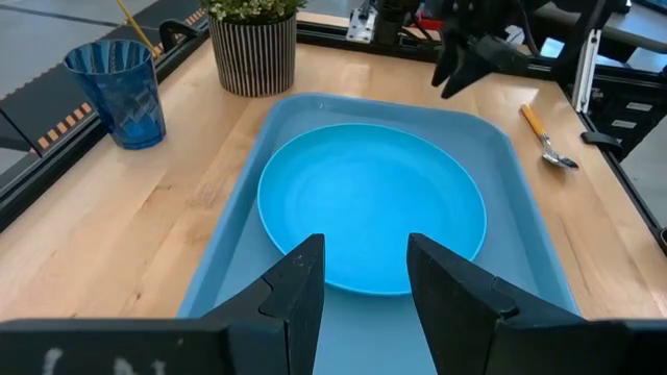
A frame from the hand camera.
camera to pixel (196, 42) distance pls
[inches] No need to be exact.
25 in.
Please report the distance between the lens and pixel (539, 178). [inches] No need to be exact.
18 in.
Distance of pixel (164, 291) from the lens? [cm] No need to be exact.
31 cm.
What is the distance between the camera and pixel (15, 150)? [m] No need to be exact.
1.53 m.
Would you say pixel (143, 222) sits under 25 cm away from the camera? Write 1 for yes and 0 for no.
0
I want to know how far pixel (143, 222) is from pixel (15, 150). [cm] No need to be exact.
175 cm.
